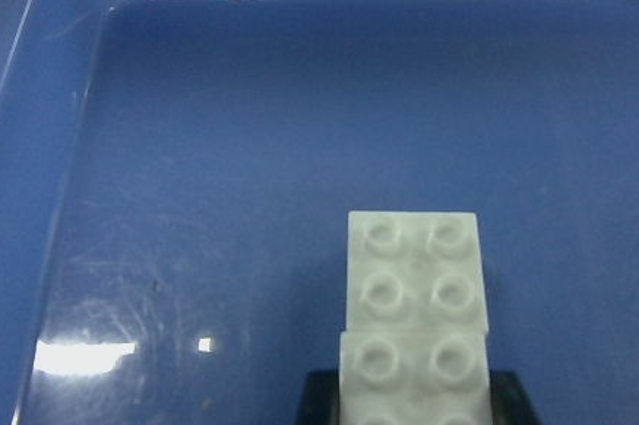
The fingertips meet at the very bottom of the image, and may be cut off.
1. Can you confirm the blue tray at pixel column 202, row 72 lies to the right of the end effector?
no
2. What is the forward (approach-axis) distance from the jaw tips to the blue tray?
0.073 metres
